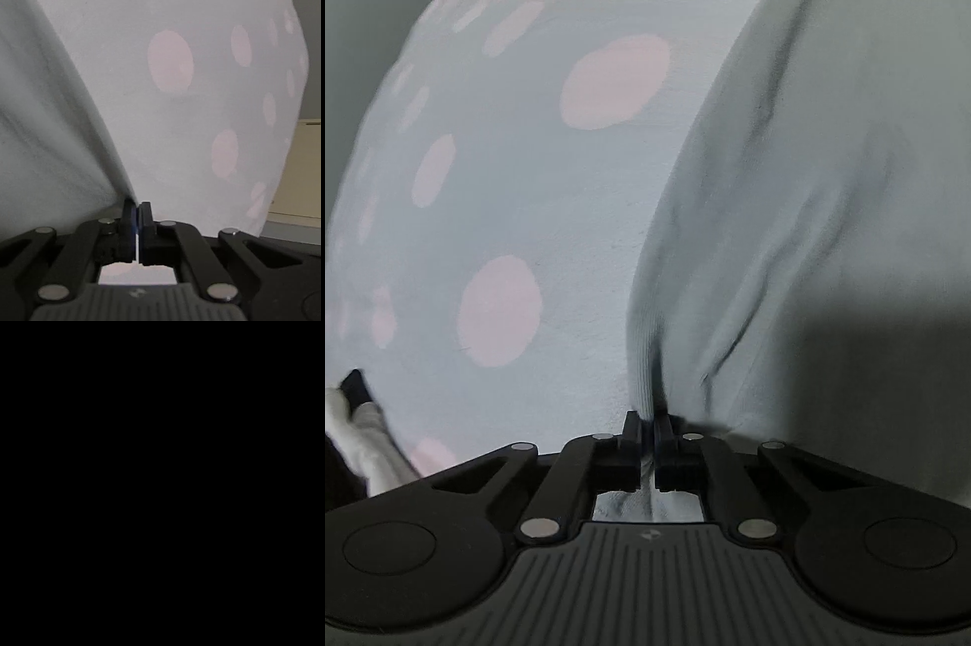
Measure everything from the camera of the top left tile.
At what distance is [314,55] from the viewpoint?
4.701ft

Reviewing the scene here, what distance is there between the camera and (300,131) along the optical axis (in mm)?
1807

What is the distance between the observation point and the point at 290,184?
1574 mm

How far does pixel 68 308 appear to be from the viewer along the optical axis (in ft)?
0.168

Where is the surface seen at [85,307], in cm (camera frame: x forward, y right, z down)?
(5.3, -1.5, 3.1)

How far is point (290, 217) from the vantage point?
1416mm

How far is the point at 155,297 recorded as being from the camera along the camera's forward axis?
58mm

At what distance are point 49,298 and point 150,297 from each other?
22 millimetres

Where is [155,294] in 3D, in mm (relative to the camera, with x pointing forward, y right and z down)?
(59, -1, 30)

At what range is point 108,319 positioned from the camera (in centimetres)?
5.0

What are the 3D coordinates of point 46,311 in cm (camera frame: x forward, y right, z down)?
(4.9, -2.2, 3.1)

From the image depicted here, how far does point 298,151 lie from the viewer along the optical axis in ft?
5.589

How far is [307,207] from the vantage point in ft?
4.578
